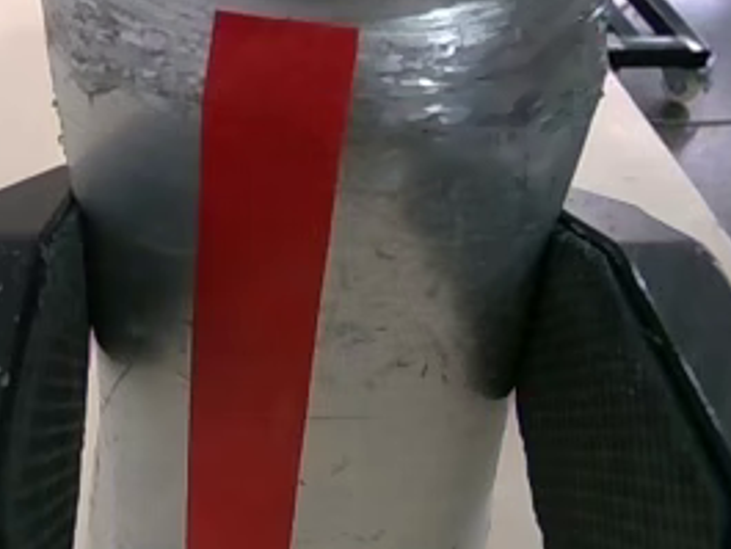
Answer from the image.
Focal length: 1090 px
point <726, 329> depth from viewpoint (metres):
0.074
the silvery jar seen at <401, 382> camera distance (metres):
0.085
estimated depth of point <321, 147> (metres):
0.071
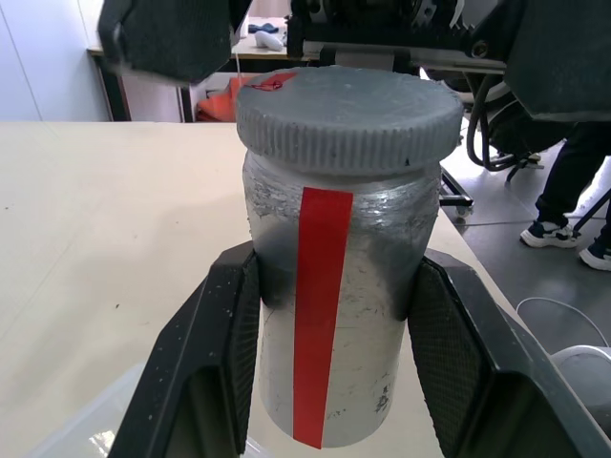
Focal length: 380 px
the jar seen at <334, 314> depth from viewpoint (metres):
0.081
point <75, 260> camera distance (metres):
0.335
estimated depth of the ribbed grey lid seen at <348, 114> (metres):
0.065
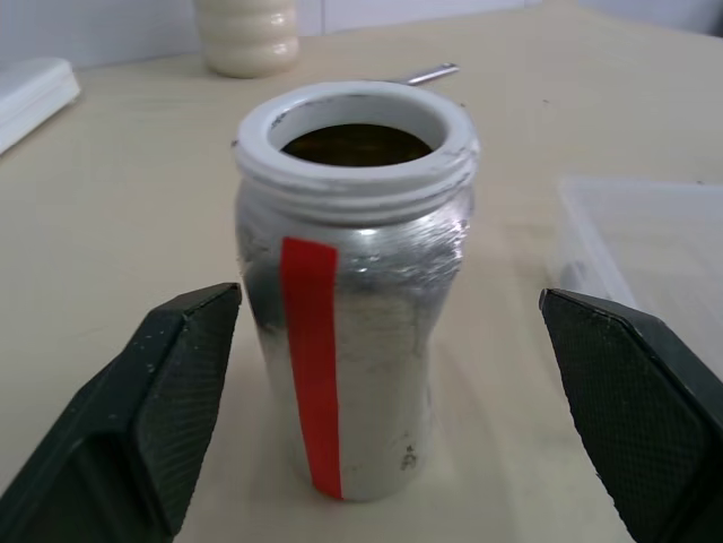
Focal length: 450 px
point <616, 428> depth from viewpoint (metres):
0.073
the jar seen at <355, 304> camera distance (metres):
0.078
estimated depth of point <313, 119> (metres):
0.094
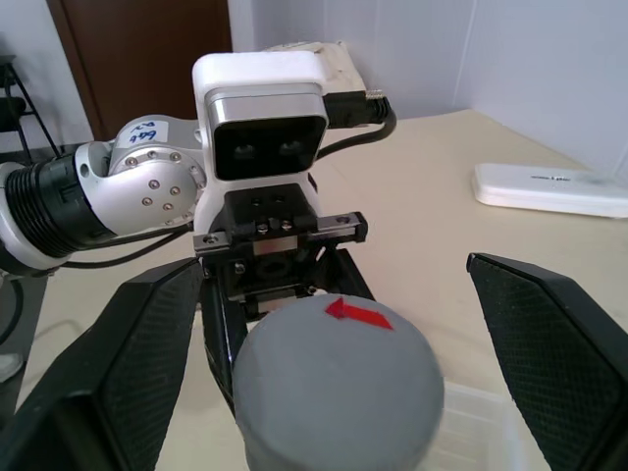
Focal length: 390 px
point <584, 352> depth from viewpoint (metres):
0.062
point <31, 183> camera distance (metres):
0.216
estimated depth of point <387, 368> (metres):
0.082
